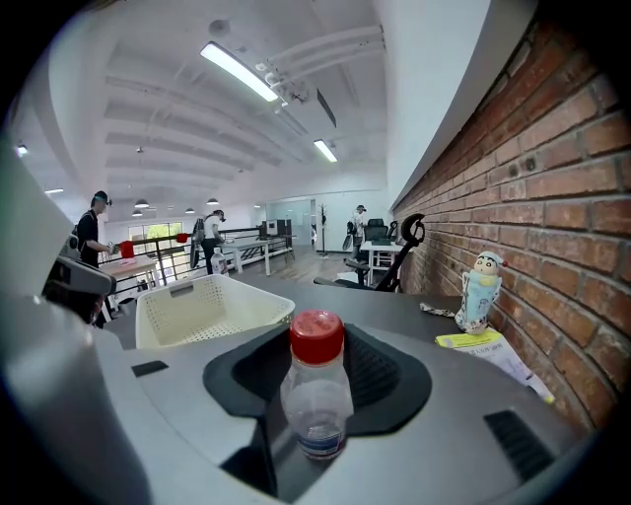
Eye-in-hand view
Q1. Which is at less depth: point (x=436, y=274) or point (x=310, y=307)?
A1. point (x=310, y=307)

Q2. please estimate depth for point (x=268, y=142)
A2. roughly 12 feet

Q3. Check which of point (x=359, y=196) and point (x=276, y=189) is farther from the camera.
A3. point (x=276, y=189)

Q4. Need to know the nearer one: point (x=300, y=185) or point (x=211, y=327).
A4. point (x=211, y=327)

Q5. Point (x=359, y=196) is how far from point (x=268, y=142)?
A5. roughly 11 feet

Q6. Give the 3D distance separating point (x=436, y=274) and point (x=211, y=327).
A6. roughly 4 feet

